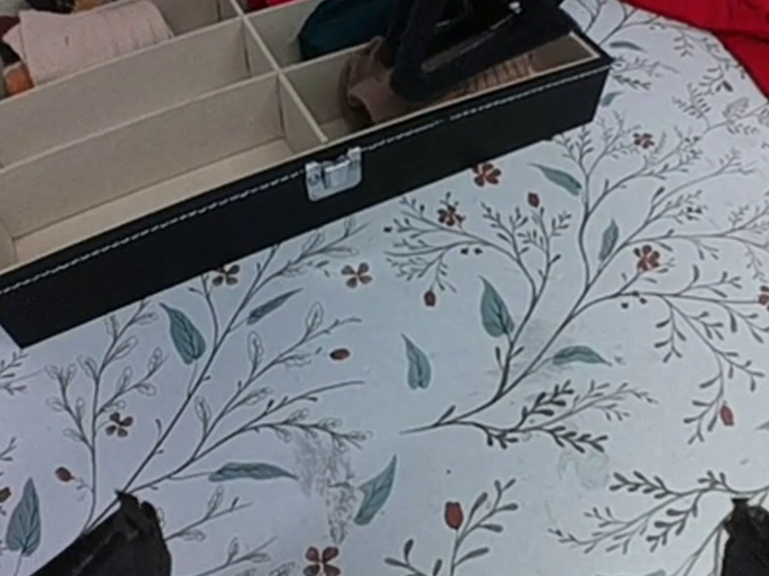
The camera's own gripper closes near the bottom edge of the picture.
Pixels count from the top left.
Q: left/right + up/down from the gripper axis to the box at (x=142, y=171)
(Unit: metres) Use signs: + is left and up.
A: [+0.152, -0.026]
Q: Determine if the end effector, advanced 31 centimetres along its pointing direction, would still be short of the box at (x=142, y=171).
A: nope
